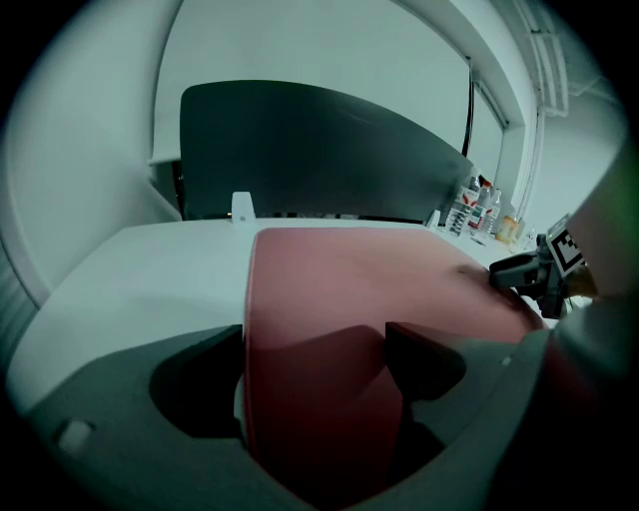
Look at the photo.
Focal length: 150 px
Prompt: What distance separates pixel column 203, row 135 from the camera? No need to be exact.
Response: 17 centimetres

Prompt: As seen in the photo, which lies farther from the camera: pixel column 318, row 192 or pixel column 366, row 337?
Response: pixel column 318, row 192

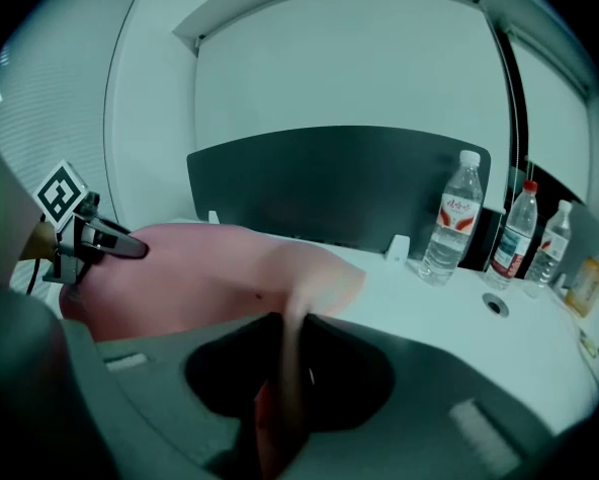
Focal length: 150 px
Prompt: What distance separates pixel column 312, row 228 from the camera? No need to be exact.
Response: 35 centimetres

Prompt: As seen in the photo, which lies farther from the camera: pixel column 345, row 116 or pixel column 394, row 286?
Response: pixel column 345, row 116

